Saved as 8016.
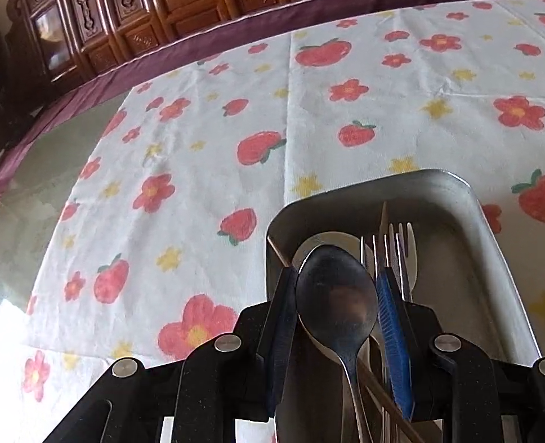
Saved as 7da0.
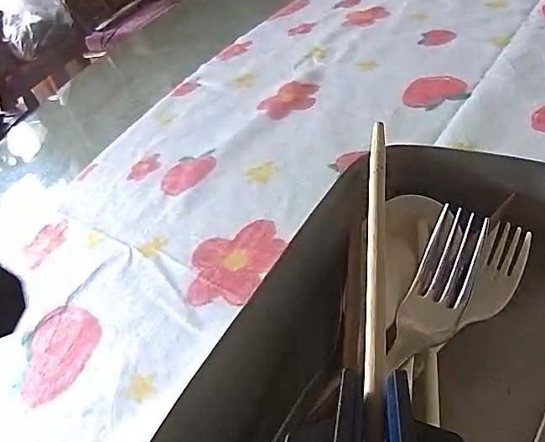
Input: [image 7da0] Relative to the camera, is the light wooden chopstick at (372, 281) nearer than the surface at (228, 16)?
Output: yes
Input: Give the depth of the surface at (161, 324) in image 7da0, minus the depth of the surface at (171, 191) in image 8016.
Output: -6 cm
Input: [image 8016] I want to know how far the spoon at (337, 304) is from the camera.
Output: 12 cm
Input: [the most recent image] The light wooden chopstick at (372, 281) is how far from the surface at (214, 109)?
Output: 37 cm
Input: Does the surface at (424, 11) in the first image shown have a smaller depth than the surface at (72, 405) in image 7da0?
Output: no
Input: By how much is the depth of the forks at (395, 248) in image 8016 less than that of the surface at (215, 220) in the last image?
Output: 16 cm
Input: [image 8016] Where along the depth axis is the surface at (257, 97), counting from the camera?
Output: 41 cm
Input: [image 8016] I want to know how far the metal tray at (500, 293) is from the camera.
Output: 15 cm
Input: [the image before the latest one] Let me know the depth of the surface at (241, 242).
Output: 28 cm
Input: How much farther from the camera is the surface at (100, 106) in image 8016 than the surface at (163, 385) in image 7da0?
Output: 37 cm
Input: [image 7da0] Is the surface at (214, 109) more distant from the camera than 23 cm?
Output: yes
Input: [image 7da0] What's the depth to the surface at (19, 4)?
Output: 162 cm
